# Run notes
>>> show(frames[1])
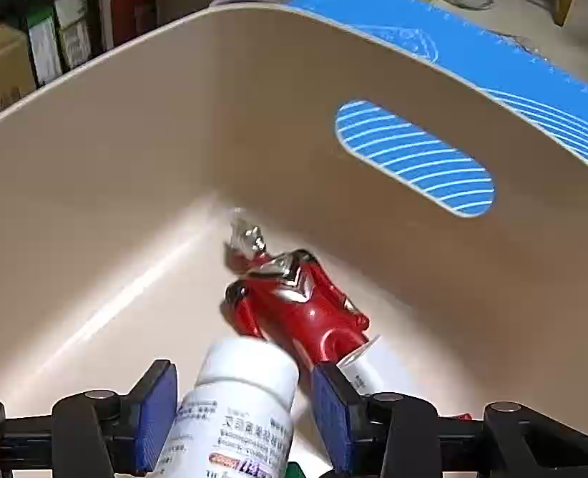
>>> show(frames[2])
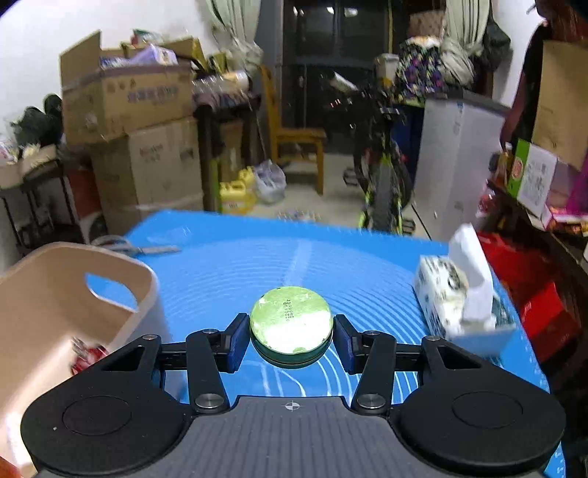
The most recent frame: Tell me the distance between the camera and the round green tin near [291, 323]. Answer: 12.5 centimeters, roughly.
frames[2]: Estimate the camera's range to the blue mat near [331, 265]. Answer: It's roughly 40.5 centimeters from the lens.
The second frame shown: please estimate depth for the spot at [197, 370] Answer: Its depth is about 7.1 centimeters.
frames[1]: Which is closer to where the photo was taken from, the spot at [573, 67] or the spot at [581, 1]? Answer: The spot at [573, 67] is closest.
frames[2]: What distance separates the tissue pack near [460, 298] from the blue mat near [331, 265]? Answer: I get 19.4 centimeters.
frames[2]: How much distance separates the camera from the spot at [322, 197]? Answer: 189.0 centimeters, roughly.
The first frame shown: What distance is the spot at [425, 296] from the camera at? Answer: Close to 26.9 centimeters.
